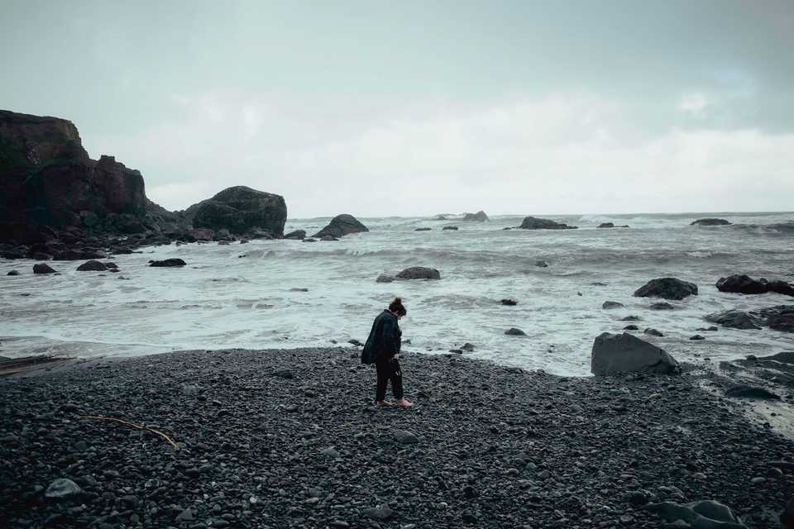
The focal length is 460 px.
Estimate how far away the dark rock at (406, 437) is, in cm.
528.9
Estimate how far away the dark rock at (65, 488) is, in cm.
373.6
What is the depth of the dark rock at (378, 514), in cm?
391.4
